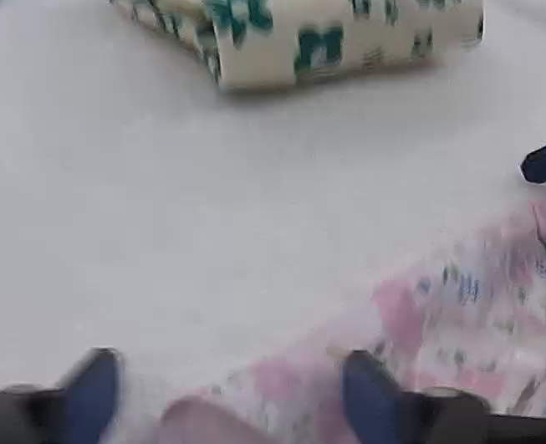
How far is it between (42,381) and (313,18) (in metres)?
0.184

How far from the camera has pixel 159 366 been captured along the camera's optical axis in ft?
0.586

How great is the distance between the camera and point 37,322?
0.585 feet

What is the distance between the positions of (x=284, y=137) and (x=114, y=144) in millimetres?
74

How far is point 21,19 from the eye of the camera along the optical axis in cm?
29.6

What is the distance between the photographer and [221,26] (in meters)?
0.244

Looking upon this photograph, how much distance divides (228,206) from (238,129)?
49mm

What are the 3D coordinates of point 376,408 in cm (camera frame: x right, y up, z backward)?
(1.9, -3.4, -10.9)

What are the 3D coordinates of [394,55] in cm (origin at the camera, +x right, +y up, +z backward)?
(6.2, 8.4, -30.4)

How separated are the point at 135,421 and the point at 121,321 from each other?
0.034 m

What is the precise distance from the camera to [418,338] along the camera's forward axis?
0.625 feet

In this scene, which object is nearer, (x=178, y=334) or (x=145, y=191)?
(x=178, y=334)

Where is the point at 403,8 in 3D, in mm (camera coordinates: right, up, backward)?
(65, 104, -289)

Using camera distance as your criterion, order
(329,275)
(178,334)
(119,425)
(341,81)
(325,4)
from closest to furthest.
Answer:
(119,425), (178,334), (329,275), (325,4), (341,81)

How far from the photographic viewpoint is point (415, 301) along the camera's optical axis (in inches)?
7.61

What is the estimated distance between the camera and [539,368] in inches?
7.73

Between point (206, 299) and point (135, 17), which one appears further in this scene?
point (135, 17)

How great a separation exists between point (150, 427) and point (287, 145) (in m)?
0.141

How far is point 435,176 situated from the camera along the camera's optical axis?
10.78 inches

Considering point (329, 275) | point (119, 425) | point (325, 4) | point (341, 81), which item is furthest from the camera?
point (341, 81)

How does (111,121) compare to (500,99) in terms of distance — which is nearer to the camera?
(111,121)

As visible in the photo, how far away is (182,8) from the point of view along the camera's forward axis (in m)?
0.270

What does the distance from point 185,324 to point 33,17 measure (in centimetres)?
20.1
